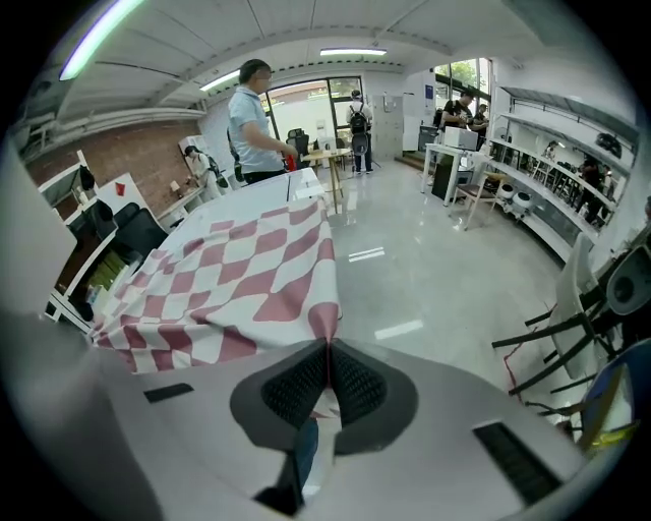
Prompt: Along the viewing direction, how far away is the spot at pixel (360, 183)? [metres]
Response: 2.937 m

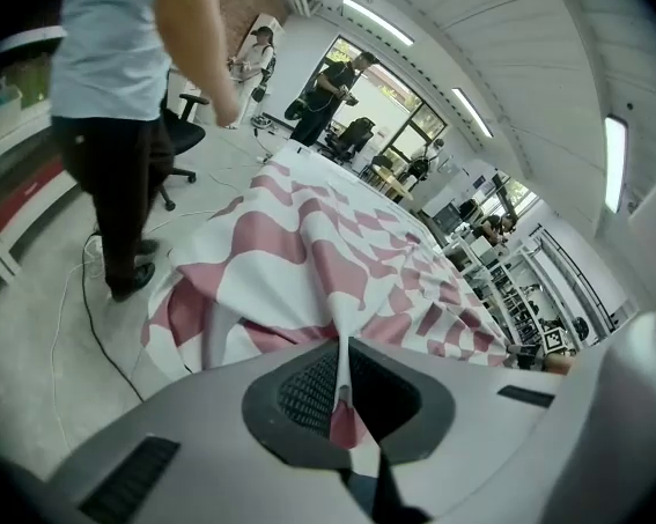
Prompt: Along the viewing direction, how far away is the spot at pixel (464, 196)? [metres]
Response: 5.040 m

